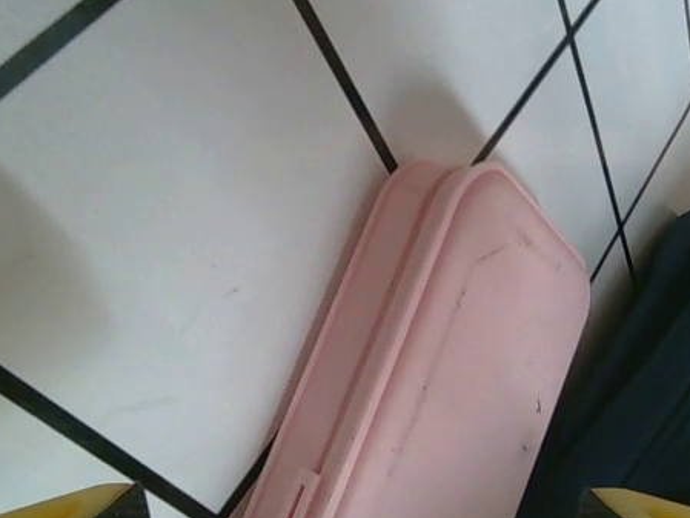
Is point (194, 186) set back farther from the camera than point (42, 197)?
Answer: Yes.
What's the 3D distance point (268, 392) to point (42, 197) in mm? Number only.
Answer: 70
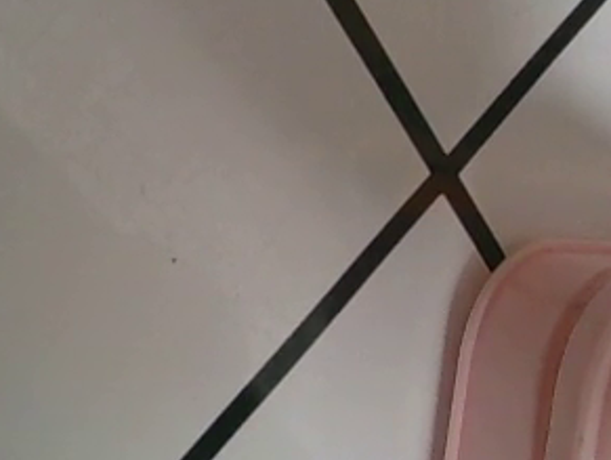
What's the 3D distance point (257, 297) to point (204, 339) in mm? Number only.
Answer: 9
